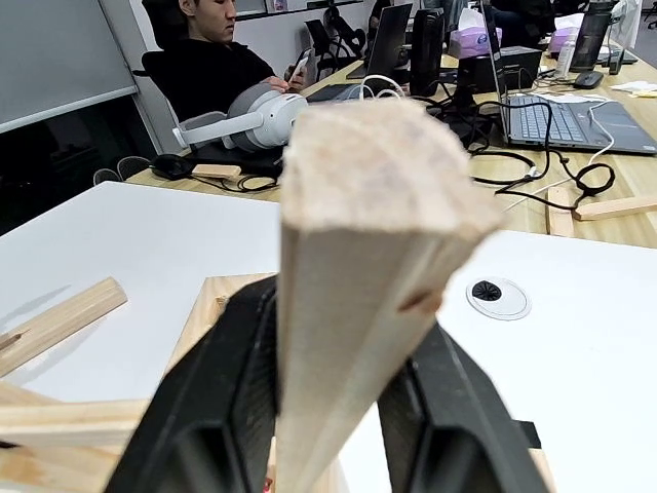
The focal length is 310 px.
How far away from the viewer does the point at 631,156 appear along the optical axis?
483 mm

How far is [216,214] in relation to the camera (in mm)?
492

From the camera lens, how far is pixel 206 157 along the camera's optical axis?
25.37 inches

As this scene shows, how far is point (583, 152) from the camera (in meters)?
0.513

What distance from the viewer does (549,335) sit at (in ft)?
0.862

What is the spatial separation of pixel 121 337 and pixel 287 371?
1.080 ft

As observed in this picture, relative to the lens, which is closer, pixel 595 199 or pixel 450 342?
pixel 450 342

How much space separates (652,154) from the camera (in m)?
0.484

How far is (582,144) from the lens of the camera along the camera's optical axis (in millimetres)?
515

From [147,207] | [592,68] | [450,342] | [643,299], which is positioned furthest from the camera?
[592,68]

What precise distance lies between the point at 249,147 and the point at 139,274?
345 millimetres

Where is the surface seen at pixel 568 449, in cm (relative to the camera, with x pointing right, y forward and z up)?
(15.5, 19.9, -11.9)

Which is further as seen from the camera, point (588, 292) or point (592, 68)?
point (592, 68)

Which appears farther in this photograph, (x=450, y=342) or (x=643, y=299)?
(x=643, y=299)

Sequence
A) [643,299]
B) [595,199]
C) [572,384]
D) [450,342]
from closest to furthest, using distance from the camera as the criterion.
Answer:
[450,342], [572,384], [643,299], [595,199]

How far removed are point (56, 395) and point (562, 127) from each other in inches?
32.11

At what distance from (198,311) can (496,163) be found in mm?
508

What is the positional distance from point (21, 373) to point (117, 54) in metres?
1.640

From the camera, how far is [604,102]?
64.3cm

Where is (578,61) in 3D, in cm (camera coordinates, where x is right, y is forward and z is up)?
(72.3, 88.9, 58.8)

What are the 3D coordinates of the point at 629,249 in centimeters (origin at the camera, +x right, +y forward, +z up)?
(31.8, 32.6, 1.6)

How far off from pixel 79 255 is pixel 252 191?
0.273m

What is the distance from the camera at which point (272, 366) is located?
69 millimetres
